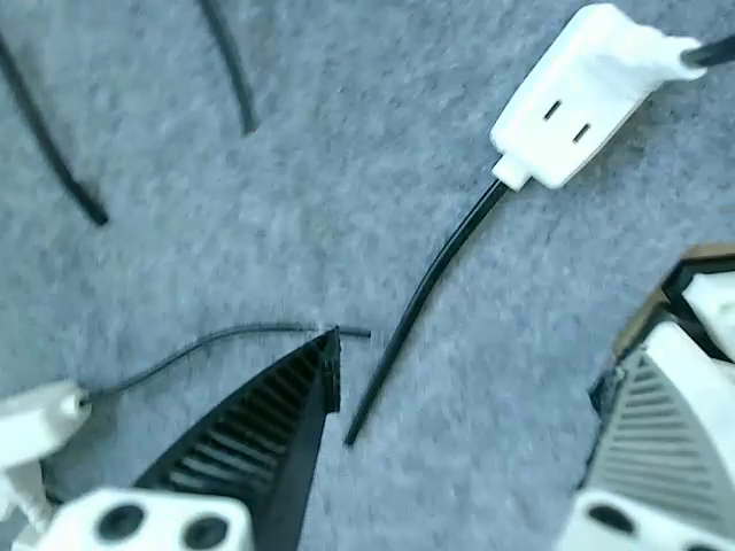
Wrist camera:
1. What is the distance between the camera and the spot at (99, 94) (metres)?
0.18
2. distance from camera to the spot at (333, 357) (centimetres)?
12
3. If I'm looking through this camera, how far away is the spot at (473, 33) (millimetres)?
164
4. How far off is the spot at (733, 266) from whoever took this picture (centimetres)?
18
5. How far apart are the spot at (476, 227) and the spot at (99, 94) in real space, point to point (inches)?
6
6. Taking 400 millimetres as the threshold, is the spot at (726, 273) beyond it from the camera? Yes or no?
no
